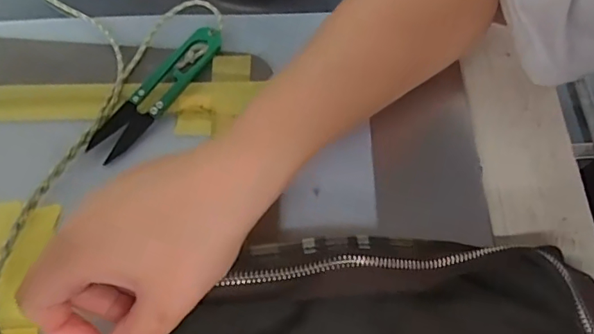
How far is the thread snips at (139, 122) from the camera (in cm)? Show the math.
Endpoints: (207, 26), (86, 151)
Real size ≈ 10.8 cm
Size in the image = √((207 − 86)² + (151 − 26)²) = 174 px
Focal length ≈ 510 px
Distance from the camera = focal length × real size ÷ size in the image = 510 × 10.8 ÷ 174 = 31.7 cm
